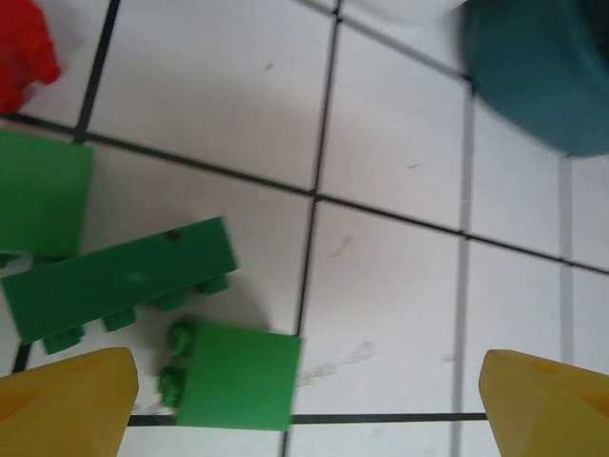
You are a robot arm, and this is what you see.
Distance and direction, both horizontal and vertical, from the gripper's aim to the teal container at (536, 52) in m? right by 0.117 metres, up by 0.069 metres
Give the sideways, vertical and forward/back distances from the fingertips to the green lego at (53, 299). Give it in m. left by 0.071 metres, up by 0.009 metres, forward by 0.015 metres
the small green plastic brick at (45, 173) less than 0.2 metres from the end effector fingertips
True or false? true
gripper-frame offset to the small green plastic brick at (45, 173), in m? left by 0.084 metres, up by 0.035 metres, forward by 0.046 metres
